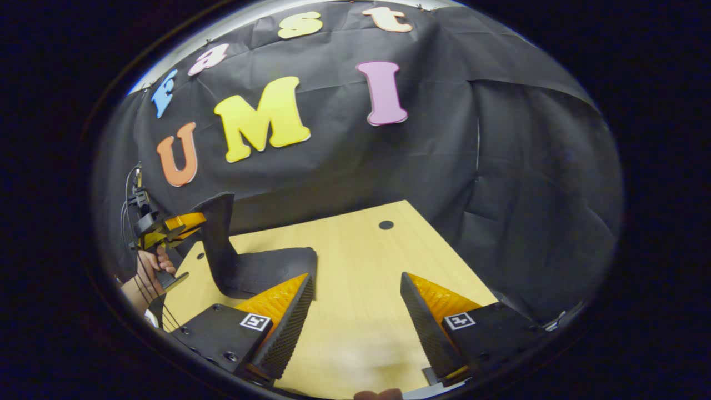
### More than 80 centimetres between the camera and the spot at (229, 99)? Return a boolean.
False

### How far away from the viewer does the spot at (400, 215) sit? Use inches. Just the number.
26.7

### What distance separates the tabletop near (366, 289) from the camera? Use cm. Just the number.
39.7

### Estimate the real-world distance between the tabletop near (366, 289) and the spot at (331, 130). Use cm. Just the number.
57.4

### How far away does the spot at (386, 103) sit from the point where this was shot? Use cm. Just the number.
55.0

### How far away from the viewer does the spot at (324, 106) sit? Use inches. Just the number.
20.7

